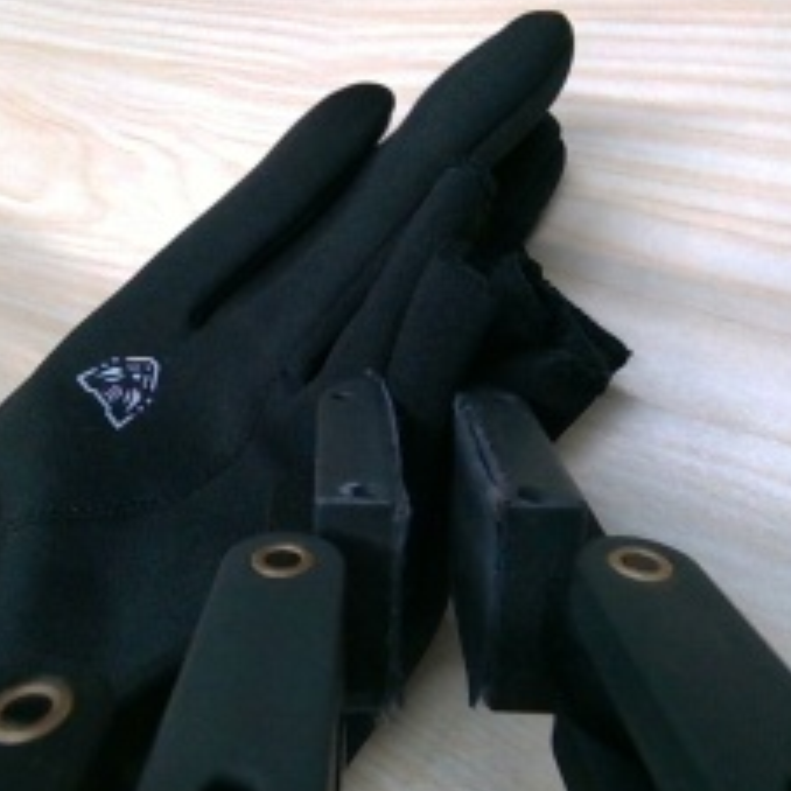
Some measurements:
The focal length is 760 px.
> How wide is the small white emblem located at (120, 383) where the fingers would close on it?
1.1 centimetres
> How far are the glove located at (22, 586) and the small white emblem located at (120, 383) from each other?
3.9 centimetres
